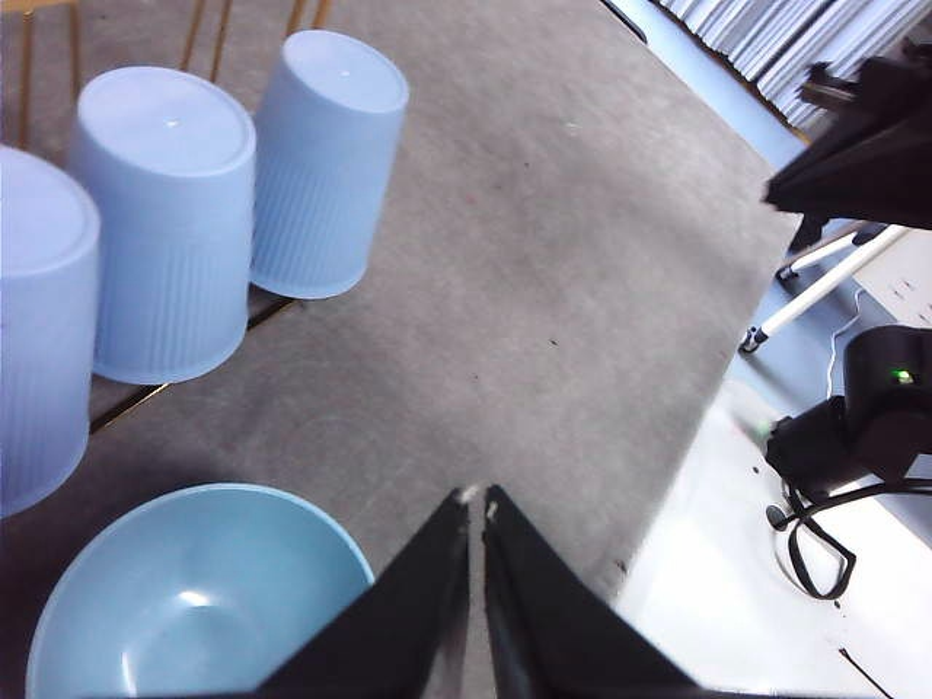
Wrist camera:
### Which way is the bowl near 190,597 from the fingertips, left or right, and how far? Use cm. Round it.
12 cm left

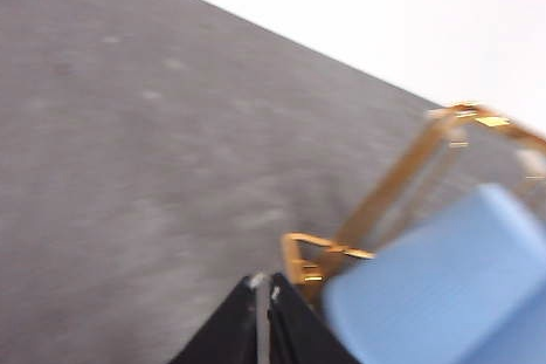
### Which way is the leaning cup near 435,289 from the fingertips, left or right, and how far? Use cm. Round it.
9 cm right

